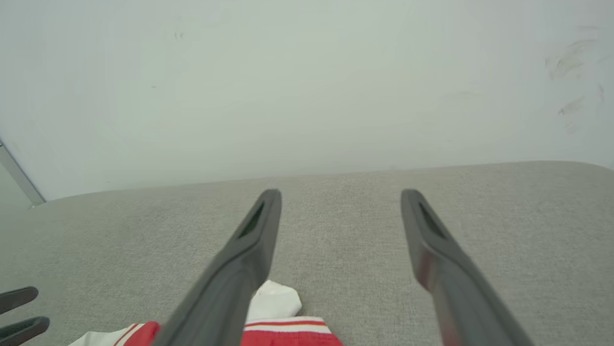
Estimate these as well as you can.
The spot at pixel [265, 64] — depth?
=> 614 mm.
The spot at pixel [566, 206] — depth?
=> 319 mm.
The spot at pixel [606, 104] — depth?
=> 502 mm.
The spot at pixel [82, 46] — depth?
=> 684 mm.
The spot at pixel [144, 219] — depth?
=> 477 mm.
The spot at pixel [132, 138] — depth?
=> 776 mm.
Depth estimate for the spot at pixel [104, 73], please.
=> 704 mm.
